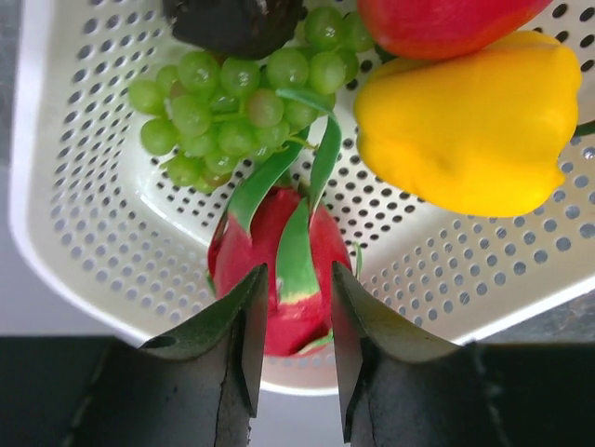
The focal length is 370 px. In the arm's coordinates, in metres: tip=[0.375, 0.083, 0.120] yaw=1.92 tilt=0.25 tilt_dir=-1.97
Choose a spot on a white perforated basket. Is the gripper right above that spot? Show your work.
White perforated basket: at (116, 237)
Spot straight below the gripper: (318, 193)
Gap right in the picture ~ -0.143 m
Gap up in the picture ~ -0.060 m
Picture right, in the arm's axes = (cos(yaw), sin(yaw)) = (cos(1.92), sin(1.92)) = (-0.342, 0.940)
Picture up, in the arm's axes = (-sin(yaw), cos(yaw)) = (-0.940, -0.342)
Move = gap right * picture right + gap up * picture up = -0.143 * (-0.342, 0.940) + (-0.060) * (-0.940, -0.342) = (0.105, -0.114) m
Goal = tip + move = (0.375, 0.083) + (0.105, -0.114) = (0.480, -0.031) m
Length of the move = sqrt(0.105**2 + (-0.114)**2) = 0.155 m
Lined up (within 0.02 m)? 0.155 >= 0.02, so no
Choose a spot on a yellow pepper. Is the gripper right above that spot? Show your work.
Yellow pepper: at (468, 132)
Spot straight below the gripper: (318, 193)
Gap right in the picture ~ 0.059 m
Gap up in the picture ~ 0.046 m
Picture right, in the arm's axes = (cos(yaw), sin(yaw)) = (cos(1.92), sin(1.92)) = (-0.342, 0.940)
Picture up, in the arm's axes = (-sin(yaw), cos(yaw)) = (-0.940, -0.342)
Move = gap right * picture right + gap up * picture up = 0.059 * (-0.342, 0.940) + 0.046 * (-0.940, -0.342) = (-0.063, 0.040) m
Goal = tip + move = (0.375, 0.083) + (-0.063, 0.040) = (0.312, 0.123) m
Length of the move = sqrt((-0.063)**2 + 0.040**2) = 0.075 m
Lined up (within 0.02 m)? 0.075 >= 0.02, so no
